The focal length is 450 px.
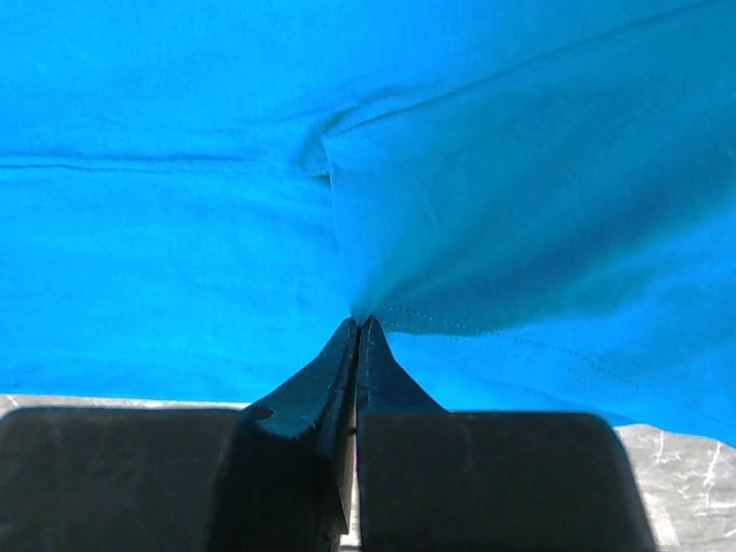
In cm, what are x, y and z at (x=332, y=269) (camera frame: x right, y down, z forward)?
(-1.4, -0.1, 14.3)

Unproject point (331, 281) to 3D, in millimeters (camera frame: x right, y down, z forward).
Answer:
(-15, 2, 145)

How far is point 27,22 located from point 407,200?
0.103 metres

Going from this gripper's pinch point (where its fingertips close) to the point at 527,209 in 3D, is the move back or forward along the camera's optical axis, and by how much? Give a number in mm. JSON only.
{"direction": "back", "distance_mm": 25}

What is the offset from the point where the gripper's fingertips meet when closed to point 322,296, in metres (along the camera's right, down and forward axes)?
(-0.013, -0.011, 0.000)

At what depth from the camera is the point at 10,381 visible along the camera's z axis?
20.4 centimetres

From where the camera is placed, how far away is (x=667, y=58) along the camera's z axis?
0.099m

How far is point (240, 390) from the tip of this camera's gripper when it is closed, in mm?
66

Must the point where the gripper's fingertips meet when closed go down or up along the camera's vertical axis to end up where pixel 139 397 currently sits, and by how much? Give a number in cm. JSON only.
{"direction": "down", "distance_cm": 3.6}

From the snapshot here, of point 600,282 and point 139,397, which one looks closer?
point 600,282

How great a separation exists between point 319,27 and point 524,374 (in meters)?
0.128

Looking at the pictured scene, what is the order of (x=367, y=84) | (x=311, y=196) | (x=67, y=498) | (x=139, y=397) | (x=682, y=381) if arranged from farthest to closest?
(x=139, y=397), (x=682, y=381), (x=311, y=196), (x=367, y=84), (x=67, y=498)

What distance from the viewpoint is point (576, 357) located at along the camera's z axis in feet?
0.512

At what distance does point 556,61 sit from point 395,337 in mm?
95

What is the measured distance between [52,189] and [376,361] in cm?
11.5

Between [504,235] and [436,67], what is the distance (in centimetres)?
5.0

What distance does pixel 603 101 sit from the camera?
0.106 meters

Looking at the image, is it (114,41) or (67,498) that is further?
(114,41)

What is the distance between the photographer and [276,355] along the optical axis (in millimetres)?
168

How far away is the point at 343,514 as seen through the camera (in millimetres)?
69

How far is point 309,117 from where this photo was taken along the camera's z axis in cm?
11.4

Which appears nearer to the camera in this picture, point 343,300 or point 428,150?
point 428,150

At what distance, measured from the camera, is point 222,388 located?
18.3cm

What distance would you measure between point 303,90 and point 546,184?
2.65 inches

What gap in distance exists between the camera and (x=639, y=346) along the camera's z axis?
0.150m

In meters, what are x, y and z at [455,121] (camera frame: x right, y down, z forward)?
(0.020, -0.038, 0.112)

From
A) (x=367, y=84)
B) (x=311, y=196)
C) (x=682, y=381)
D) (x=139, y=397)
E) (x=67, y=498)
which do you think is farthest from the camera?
(x=139, y=397)
